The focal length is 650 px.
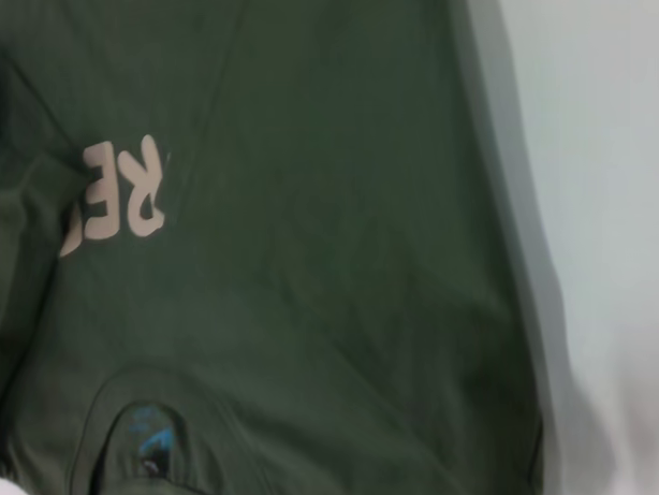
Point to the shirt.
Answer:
[335, 268]

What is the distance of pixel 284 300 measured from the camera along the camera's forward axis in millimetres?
293

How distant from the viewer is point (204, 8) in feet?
1.03

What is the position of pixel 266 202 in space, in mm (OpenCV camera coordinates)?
(-29, -21, 296)

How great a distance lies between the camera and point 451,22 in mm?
234

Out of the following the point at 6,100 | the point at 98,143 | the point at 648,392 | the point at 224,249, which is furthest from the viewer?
the point at 6,100

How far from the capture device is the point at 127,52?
14.03 inches

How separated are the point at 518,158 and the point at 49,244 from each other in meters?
0.30

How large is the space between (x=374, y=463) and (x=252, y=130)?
155mm

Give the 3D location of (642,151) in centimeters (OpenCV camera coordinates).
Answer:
(9.5, -2.9, 19.8)

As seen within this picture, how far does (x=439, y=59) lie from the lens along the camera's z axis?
235 millimetres

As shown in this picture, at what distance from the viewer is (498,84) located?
0.23 metres

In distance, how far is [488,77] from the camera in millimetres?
228

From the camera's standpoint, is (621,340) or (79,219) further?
(79,219)

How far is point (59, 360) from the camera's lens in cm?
42.5

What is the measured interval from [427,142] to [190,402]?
192 mm

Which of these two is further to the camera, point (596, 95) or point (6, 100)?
point (6, 100)

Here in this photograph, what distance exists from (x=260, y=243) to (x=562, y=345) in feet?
0.47
